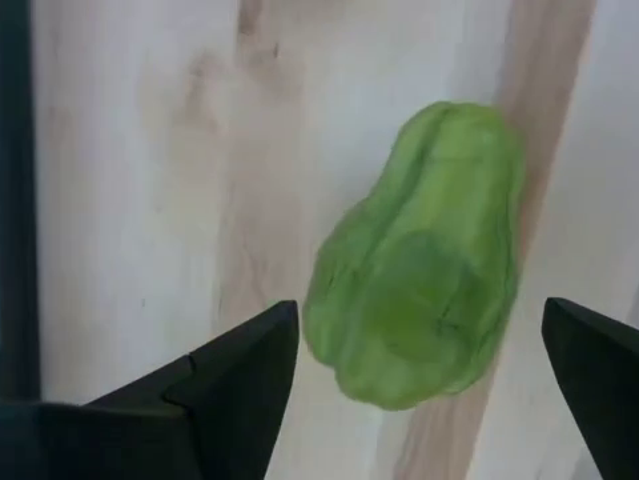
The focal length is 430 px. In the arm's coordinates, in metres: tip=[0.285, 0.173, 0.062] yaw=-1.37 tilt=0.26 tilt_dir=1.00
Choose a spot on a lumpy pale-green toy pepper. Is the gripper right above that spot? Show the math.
Lumpy pale-green toy pepper: at (420, 278)
Where the gripper would land: (426, 303)
Gap right in the picture ≈ -0.003 m
Gap up in the picture ≈ 0.008 m
Picture right, in the arm's axes = (cos(yaw), sin(yaw)) = (cos(-1.37), sin(-1.37)) = (0.199, -0.980)
Picture up, in the arm's axes = (-sin(yaw), cos(yaw)) = (0.980, 0.199)
Move = gap right × picture right + gap up × picture up = -0.003 × (0.199, -0.980) + 0.008 × (0.980, 0.199) = (0.007, 0.005) m
Target = tip + move = (0.285, 0.173) + (0.007, 0.005) = (0.292, 0.178) m
Distance to move = √(0.007² + 0.005²) = 0.009 m
Lined up (within 0.02 m)? 0.009 < 0.02, so yes
